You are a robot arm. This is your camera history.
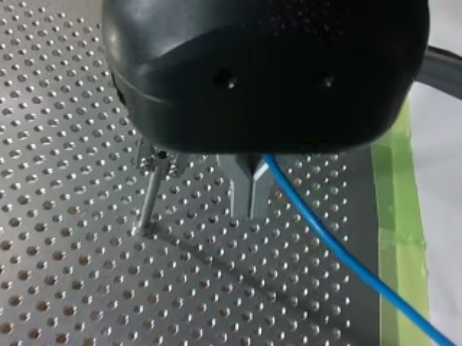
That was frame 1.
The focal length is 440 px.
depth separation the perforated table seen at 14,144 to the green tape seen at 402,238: 0.06 m.
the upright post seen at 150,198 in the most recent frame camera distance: 0.32 m.
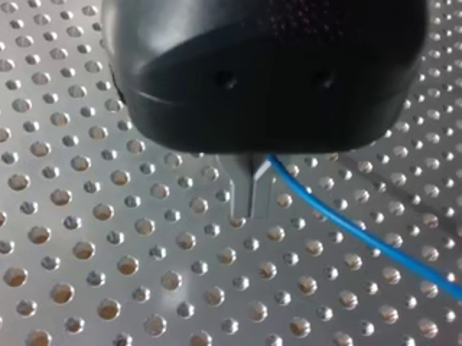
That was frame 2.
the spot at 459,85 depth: 0.30 m.
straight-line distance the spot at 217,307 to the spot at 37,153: 0.11 m.
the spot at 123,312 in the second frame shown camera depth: 0.18 m.
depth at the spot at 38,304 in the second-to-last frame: 0.33 m.
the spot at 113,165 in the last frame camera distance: 0.21 m.
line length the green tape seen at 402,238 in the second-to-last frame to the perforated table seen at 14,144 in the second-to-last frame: 0.37 m.
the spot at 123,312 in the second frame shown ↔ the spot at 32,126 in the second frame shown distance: 0.10 m.
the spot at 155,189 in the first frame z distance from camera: 0.31 m.
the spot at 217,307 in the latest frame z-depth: 0.19 m.
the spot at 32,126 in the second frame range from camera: 0.22 m.
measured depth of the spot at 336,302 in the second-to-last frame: 0.39 m.
